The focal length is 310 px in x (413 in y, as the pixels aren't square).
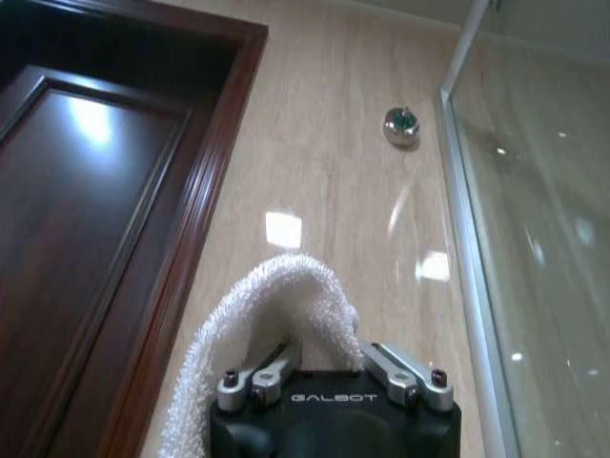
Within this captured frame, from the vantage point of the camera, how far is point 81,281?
25.20 inches

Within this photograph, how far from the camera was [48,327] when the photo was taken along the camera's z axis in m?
0.59

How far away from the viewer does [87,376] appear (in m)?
0.55

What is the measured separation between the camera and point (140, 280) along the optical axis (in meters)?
0.66

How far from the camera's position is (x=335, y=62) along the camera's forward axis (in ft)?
3.16

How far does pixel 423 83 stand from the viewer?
0.96 m

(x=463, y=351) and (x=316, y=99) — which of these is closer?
(x=463, y=351)

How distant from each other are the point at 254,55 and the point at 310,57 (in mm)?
170

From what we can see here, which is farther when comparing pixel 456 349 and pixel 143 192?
pixel 143 192

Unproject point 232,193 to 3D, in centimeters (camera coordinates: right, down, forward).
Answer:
(-16.9, -6.7, 67.8)

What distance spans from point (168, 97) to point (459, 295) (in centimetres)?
91.0

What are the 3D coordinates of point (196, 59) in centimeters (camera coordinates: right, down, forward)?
(-35.2, -40.8, 96.7)

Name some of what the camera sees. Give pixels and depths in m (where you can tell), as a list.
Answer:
- towel (276, 305)
- round metal knob (401, 127): 0.823 m

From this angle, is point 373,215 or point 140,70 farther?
point 140,70

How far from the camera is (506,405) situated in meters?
0.46

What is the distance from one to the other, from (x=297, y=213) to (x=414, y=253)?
0.832 feet

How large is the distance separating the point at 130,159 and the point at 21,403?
475mm

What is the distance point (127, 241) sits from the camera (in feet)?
2.30
